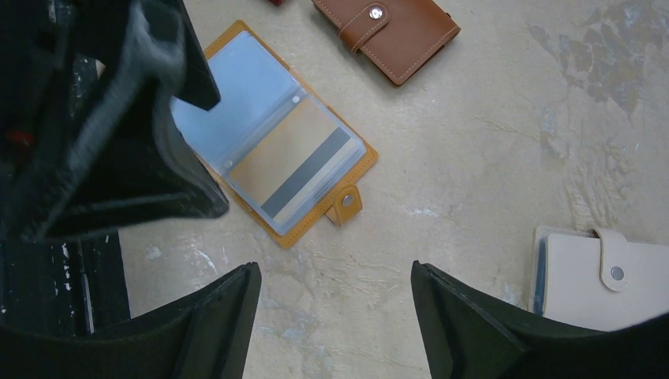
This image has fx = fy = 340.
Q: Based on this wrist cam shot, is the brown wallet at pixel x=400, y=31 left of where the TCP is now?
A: no
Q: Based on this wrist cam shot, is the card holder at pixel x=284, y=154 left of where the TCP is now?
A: yes
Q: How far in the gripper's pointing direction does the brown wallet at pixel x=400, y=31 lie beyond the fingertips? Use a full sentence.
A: The along-axis distance from the fingertips to the brown wallet at pixel x=400, y=31 works out to 19.8 cm.
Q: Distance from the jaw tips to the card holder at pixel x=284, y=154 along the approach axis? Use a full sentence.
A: Along the tool axis, the card holder at pixel x=284, y=154 sits beyond the tool tip by 13.0 cm.
